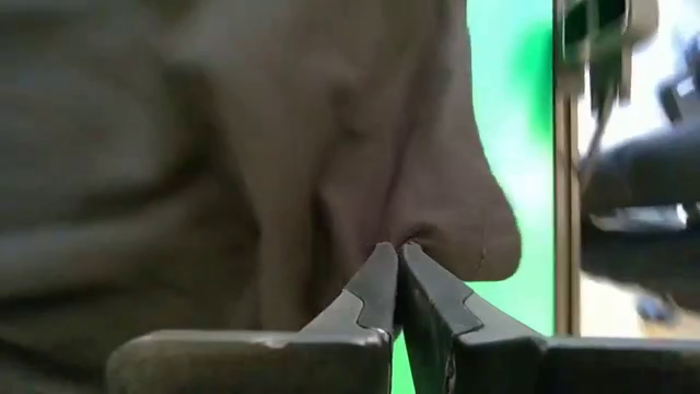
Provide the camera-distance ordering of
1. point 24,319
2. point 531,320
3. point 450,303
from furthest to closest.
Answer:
point 531,320
point 24,319
point 450,303

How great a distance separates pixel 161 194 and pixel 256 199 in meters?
0.047

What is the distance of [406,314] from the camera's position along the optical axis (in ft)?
0.284

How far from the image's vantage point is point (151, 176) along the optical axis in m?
0.173

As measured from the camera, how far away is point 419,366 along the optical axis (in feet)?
0.251

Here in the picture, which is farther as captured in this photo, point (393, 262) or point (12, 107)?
point (12, 107)

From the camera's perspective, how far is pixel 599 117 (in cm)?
24.1

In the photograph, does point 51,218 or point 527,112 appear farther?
point 527,112

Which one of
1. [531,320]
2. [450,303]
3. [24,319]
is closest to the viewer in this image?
[450,303]

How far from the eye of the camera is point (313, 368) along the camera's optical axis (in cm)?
3.5

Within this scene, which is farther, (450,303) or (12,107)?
(12,107)

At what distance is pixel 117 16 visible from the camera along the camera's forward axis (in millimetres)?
181

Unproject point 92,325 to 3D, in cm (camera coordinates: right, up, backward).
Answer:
(-12.1, -5.8, -16.3)

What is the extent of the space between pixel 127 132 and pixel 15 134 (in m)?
0.047

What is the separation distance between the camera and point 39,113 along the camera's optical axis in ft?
0.551

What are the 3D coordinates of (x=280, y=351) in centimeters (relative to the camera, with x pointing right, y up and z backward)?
(-0.7, -1.5, -3.4)

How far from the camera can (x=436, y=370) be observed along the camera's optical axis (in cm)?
6.4

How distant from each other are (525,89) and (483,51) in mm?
41

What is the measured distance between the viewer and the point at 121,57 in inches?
7.06

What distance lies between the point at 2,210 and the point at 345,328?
187 mm

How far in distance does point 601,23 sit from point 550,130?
7.3cm

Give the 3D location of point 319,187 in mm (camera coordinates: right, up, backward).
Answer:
(-18, 7, -196)

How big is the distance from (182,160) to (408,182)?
0.402 feet
